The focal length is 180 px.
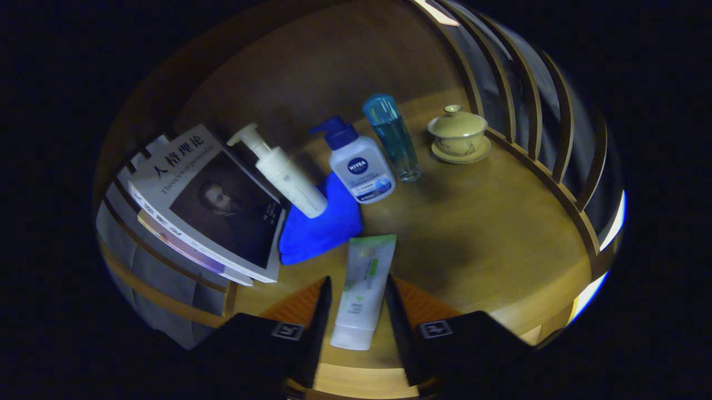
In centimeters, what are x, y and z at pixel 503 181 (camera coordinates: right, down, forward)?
(18.0, -3.7, 17.5)

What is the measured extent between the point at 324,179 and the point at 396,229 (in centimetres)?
19.1

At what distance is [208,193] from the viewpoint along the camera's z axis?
17.2 cm

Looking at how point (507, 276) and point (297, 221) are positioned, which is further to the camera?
point (297, 221)

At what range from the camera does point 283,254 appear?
23.0 cm

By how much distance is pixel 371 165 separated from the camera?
0.205m

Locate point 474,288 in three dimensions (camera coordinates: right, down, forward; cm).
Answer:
(10.3, 8.4, 12.4)

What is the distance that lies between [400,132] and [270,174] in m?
0.166

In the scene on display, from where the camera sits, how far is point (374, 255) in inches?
7.48

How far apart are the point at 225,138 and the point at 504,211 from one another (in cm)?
42.3

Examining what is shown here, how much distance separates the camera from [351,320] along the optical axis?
0.483 feet

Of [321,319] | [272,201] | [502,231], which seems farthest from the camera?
[272,201]

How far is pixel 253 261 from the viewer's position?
204 millimetres

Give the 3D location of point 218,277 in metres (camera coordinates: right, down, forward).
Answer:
(-0.264, 0.149, 0.235)

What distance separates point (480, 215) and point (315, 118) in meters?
0.272

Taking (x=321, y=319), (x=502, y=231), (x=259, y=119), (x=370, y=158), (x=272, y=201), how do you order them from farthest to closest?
1. (x=272, y=201)
2. (x=259, y=119)
3. (x=370, y=158)
4. (x=502, y=231)
5. (x=321, y=319)

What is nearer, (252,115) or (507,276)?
(507,276)

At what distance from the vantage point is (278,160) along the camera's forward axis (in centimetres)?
20.1

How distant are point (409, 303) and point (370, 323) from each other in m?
0.074

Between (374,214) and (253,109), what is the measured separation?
0.883 feet

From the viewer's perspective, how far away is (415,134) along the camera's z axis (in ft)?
0.900

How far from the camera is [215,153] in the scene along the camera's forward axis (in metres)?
0.195

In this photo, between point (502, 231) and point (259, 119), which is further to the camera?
point (259, 119)
